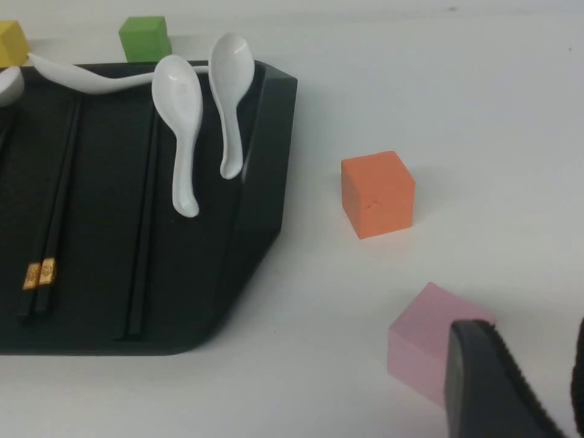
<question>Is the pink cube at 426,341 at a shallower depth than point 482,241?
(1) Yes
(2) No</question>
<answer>(1)</answer>
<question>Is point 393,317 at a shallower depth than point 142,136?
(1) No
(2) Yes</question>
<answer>(2)</answer>
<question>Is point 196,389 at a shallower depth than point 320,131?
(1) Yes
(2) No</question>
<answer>(1)</answer>
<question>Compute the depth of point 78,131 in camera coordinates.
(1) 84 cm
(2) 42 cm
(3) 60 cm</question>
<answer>(2)</answer>
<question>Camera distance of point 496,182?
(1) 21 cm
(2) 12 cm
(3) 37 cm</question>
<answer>(3)</answer>
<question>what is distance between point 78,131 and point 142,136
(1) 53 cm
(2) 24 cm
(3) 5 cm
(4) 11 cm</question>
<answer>(3)</answer>
